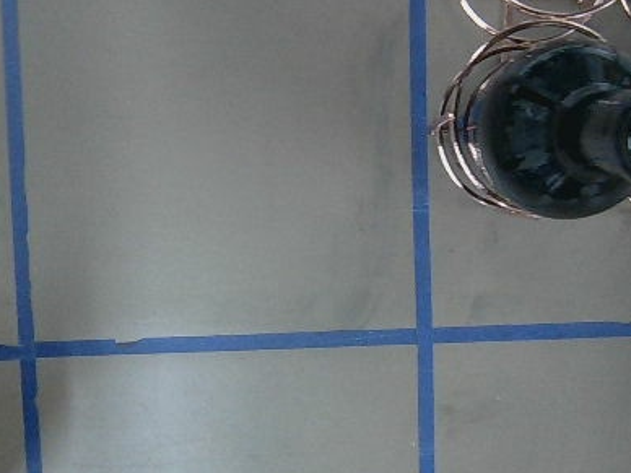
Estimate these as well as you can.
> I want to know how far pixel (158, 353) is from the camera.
Around 469 millimeters.
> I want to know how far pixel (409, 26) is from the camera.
Around 446 millimeters.
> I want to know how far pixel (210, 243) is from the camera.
Around 462 millimeters.
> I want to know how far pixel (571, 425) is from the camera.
Around 455 millimeters.
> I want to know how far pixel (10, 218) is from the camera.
Around 469 millimeters.
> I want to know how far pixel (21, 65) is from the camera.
Around 462 millimeters.
